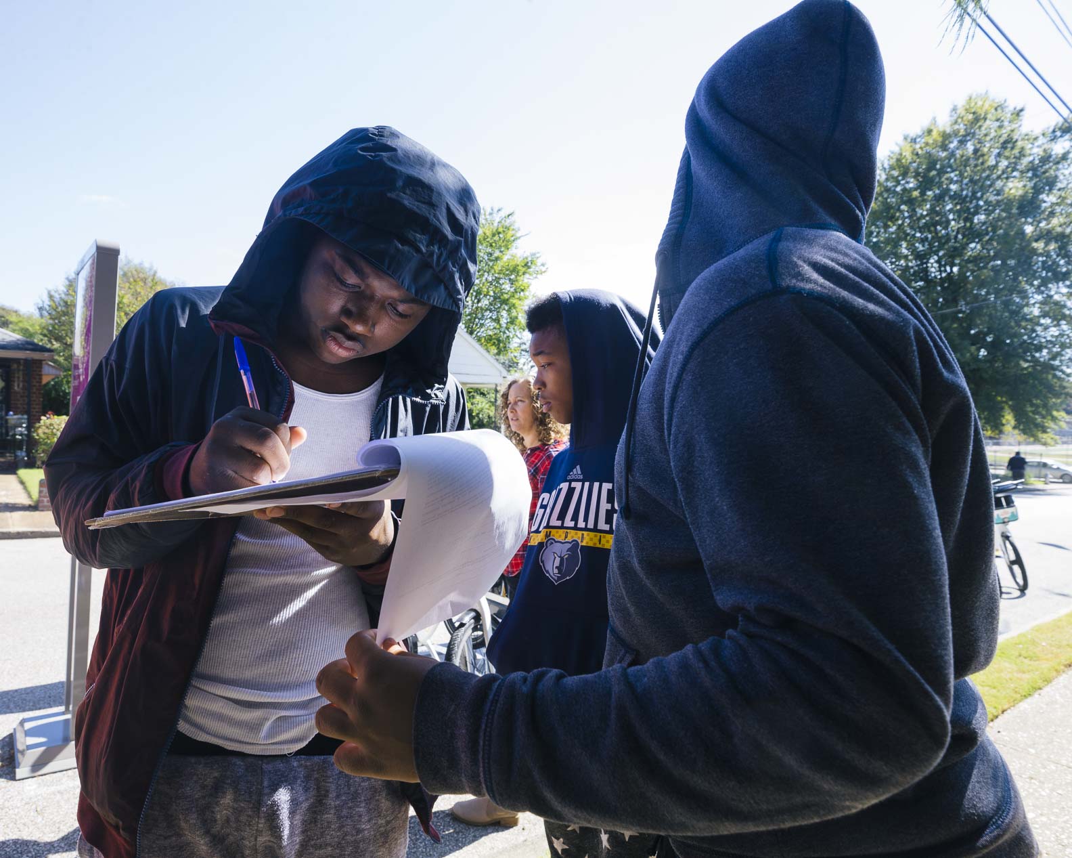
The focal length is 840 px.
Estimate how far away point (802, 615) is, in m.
0.61
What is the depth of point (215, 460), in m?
0.95
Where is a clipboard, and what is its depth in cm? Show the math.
Position in the image: (255, 497)
Edges: (86, 525), (396, 475)
Size in pixels = sqrt((396 - 86)**2 + (525 - 475)**2) = 314 px
True size ~ 28.3 cm
Depth = focal length * true size / size in pixels = 840 * 28.3 / 314 = 75.7 cm
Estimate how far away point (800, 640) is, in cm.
61.6
